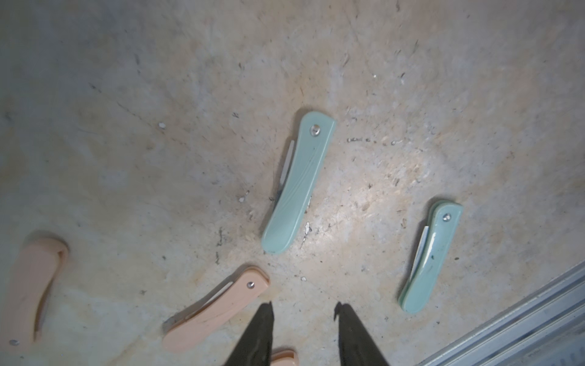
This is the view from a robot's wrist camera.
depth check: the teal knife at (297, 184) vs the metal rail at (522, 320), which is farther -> The metal rail.
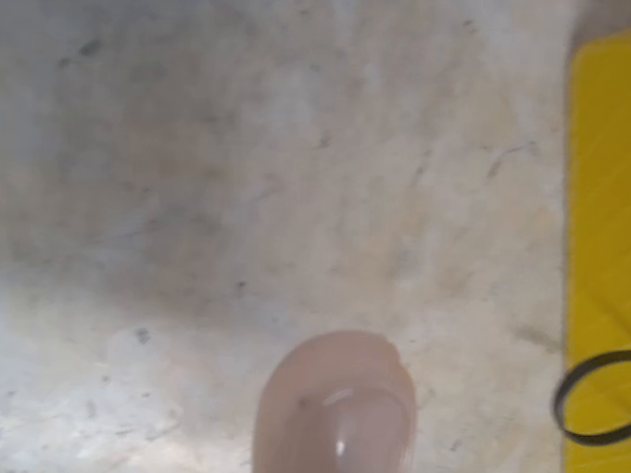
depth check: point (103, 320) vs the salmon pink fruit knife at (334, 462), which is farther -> Point (103, 320).
